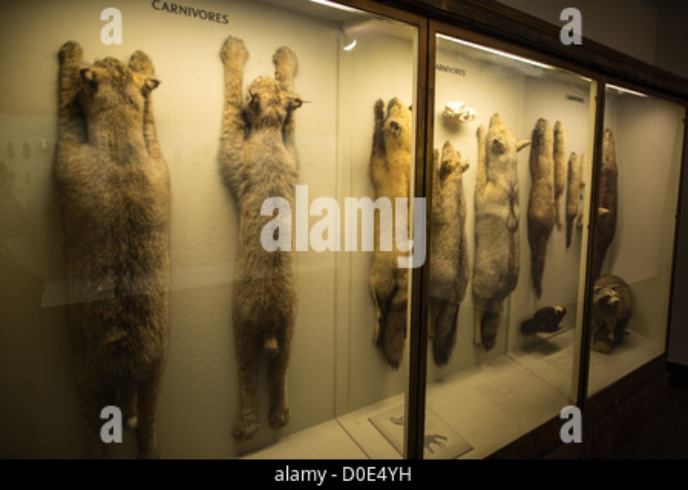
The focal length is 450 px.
Question: What's the range from the camera to the glass display case at x=506, y=242 in m?
Answer: 2.12 m from the camera.

Question: How far does the camera sit from the case interior lighting at x=497, y=52 in m?
Answer: That's 1.75 m.

Question: Is point x=268, y=401 in front of the mounted fur specimen at x=115, y=238, as seen from the camera? Answer yes or no.
Answer: No

Question: camera to point x=681, y=6 distance pls
Report lengths in m.
Answer: It's roughly 2.82 m from the lens.

Question: camera to point x=104, y=296 distance pls
Report lengths in m.
Answer: It's roughly 1.27 m from the lens.

Question: How far from the camera would you say point x=265, y=314 is in m?
Answer: 1.50 m from the camera.

Question: The glass display case at x=506, y=242 is how far from the mounted fur specimen at x=115, y=238 in m?
Answer: It comes to 1.64 m.

Question: how far point x=681, y=6 from point x=104, y=296
Report lengths in m.
Answer: They're about 3.55 m apart.

